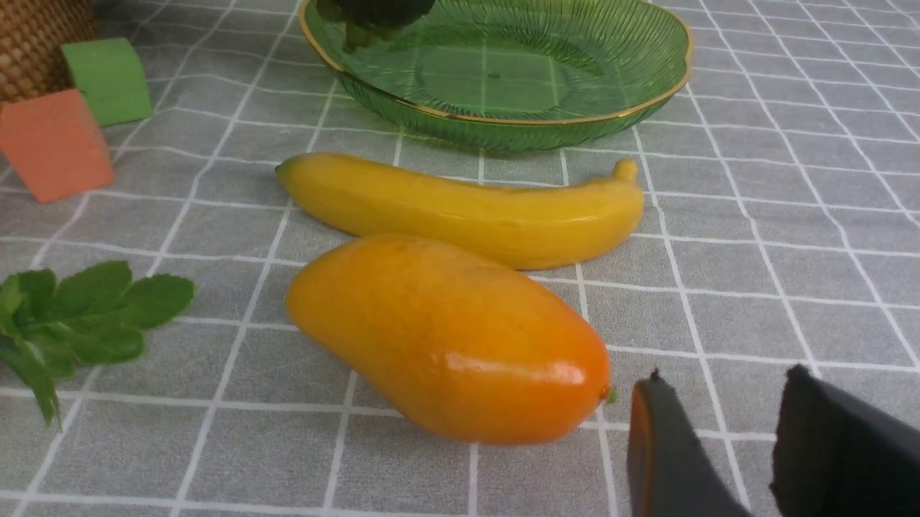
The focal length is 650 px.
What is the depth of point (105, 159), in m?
0.32
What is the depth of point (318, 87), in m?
0.42
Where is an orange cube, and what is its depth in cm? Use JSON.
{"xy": [52, 141], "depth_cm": 29.7}
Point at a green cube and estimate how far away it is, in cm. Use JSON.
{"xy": [103, 62], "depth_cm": 34.8}
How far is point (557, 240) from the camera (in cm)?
29.1
